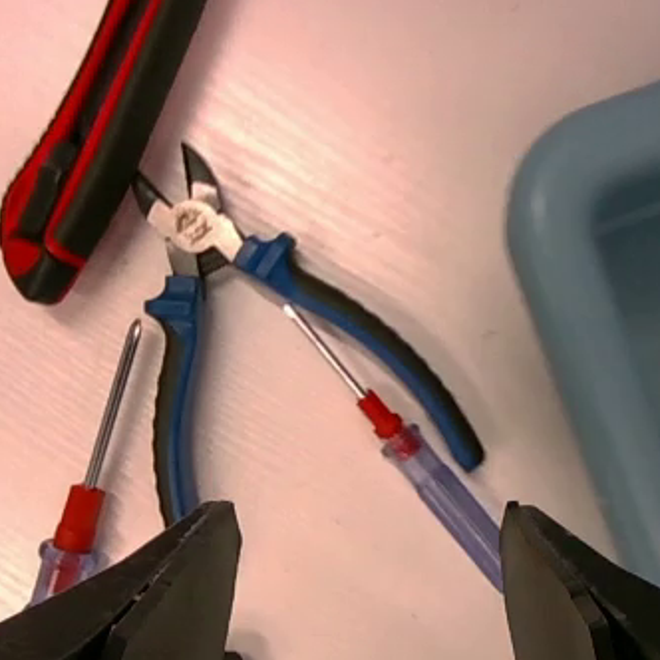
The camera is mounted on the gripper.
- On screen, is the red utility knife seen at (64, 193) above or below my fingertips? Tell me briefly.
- The red utility knife seen at (64, 193) appears above the fingertips in the photo.
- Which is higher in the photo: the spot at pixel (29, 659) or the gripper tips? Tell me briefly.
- The gripper tips are higher in the photo.
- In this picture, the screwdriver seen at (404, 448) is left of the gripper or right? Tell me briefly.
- That's right.
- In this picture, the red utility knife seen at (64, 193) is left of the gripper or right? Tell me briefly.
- That's left.
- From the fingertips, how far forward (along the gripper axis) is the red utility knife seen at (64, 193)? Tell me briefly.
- 5.3 inches forward.
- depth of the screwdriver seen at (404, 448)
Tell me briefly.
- It's about 10.8 inches away.
